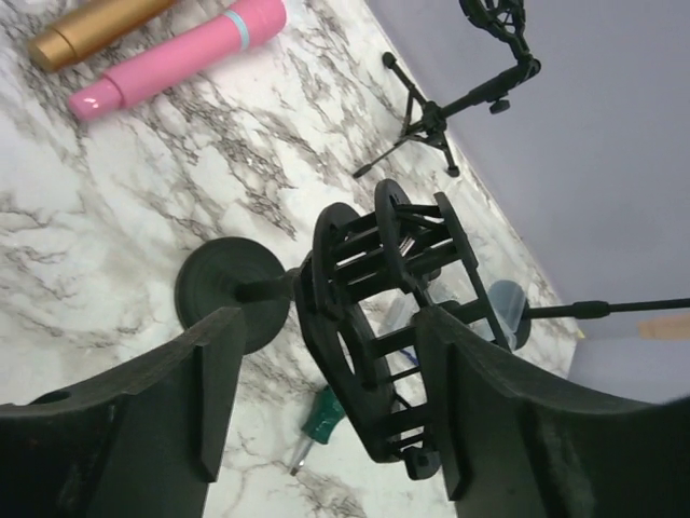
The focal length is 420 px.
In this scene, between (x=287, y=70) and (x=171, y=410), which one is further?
(x=287, y=70)

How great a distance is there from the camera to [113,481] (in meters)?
0.067

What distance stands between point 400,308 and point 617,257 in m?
0.390

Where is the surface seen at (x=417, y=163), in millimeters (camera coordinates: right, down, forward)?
(97, -136, 589)

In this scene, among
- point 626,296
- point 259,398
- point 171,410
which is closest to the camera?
point 171,410

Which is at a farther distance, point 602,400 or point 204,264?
point 204,264

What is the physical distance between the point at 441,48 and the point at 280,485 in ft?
1.846

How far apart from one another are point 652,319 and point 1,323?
2.265ft

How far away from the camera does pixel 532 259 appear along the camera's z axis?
2.441ft

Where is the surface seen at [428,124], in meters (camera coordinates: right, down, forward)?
(0.099, -0.167, 0.518)

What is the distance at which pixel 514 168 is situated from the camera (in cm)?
64.2

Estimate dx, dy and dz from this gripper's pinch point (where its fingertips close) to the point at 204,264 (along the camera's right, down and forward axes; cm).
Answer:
(-12.0, -1.6, 22.2)

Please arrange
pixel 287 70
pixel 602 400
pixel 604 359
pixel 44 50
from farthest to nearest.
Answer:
1. pixel 604 359
2. pixel 287 70
3. pixel 44 50
4. pixel 602 400

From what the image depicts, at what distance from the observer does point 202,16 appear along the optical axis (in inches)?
16.46

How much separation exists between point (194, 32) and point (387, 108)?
270 mm

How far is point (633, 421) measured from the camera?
0.042 meters

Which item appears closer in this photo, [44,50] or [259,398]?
[44,50]

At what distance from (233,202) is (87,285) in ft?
0.477

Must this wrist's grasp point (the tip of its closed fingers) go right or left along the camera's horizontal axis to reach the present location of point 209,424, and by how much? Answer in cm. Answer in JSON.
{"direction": "left", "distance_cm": 3.0}

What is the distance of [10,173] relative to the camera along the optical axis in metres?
0.305

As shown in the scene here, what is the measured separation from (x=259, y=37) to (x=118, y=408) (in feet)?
1.415

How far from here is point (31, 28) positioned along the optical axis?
1.072 feet

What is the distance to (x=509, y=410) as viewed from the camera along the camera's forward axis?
2.64 inches

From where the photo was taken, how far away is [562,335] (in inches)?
30.27

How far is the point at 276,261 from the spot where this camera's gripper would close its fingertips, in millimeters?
278

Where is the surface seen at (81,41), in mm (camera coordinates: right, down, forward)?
(-206, -170, 324)

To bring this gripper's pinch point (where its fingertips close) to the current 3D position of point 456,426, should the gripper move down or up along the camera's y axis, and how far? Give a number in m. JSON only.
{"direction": "down", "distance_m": 0.020}
